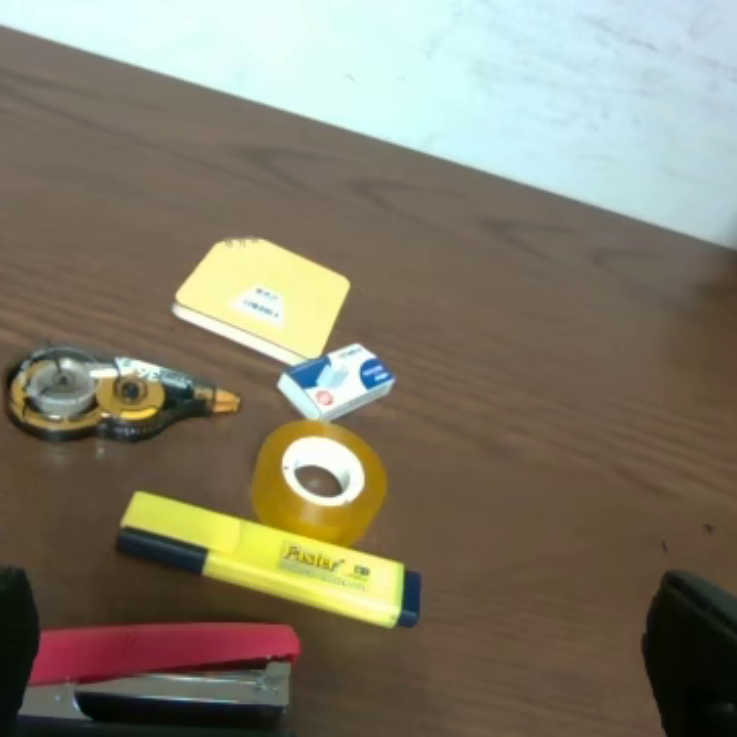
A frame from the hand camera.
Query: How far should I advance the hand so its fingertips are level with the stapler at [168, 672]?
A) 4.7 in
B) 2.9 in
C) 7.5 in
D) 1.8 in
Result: B
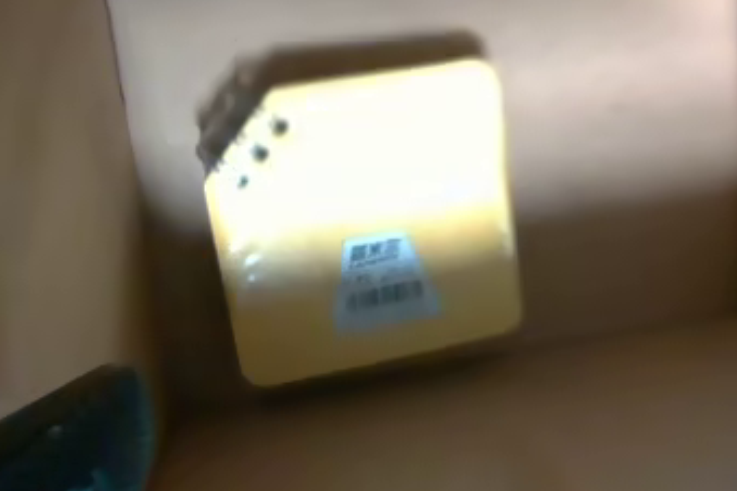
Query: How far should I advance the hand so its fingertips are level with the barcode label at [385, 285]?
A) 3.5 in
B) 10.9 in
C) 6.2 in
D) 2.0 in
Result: A
